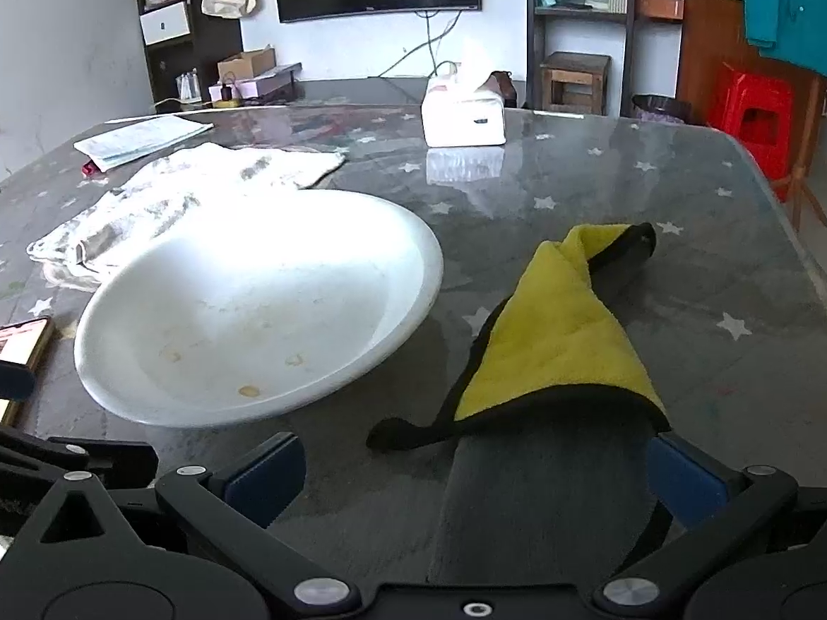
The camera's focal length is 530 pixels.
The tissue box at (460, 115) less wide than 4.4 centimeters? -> No
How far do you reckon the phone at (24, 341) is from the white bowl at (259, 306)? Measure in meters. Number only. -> 0.202
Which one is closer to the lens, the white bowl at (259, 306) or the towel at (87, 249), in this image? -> white bowl
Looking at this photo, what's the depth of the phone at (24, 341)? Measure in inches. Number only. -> 11.2
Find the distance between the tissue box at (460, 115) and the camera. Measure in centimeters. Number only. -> 53.9
